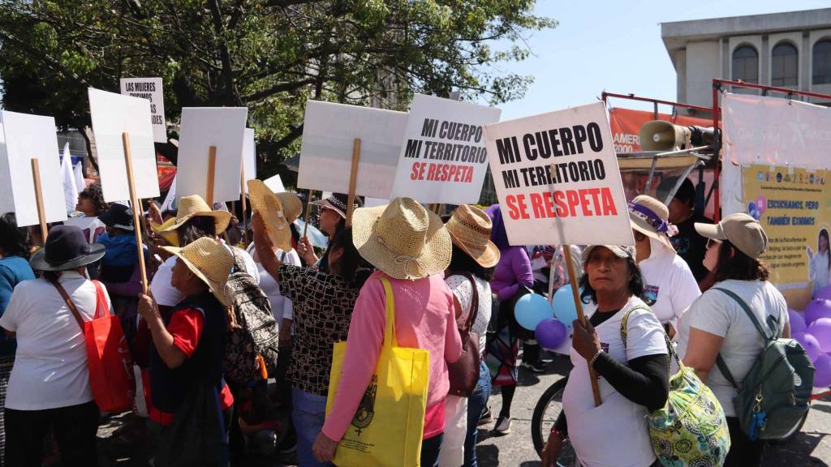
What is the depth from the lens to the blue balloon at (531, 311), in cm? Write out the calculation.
Opposite edges: (516, 321), (547, 299)
Physical size parallel to the image plane ≈ 30.7 cm
Size in the image = √((547 − 516)² + (321 − 299)²) = 38 px
Focal length ≈ 680 px
Depth = focal length × physical size / size in the image = 680 × 30.7 / 38 = 549.4 cm
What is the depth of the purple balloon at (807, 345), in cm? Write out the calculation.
Opposite edges: (792, 333), (815, 360)
Physical size parallel to the image plane ≈ 25.5 cm
Size in the image = √((815 − 792)² + (360 − 333)²) = 35 px
Depth = focal length × physical size / size in the image = 680 × 25.5 / 35 = 495.4 cm
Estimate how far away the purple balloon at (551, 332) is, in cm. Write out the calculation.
Opposite edges: (534, 334), (568, 334)
Physical size parallel to the image plane ≈ 27.1 cm
Size in the image = 568 − 534 = 34 px
Depth = focal length × physical size / size in the image = 680 × 27.1 / 34 = 542.0 cm
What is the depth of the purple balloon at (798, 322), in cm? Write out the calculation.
Opposite edges: (790, 308), (793, 334)
Physical size parallel to the image plane ≈ 20.3 cm
Size in the image = √((793 − 790)² + (334 − 308)²) = 26 px
Depth = focal length × physical size / size in the image = 680 × 20.3 / 26 = 530.9 cm
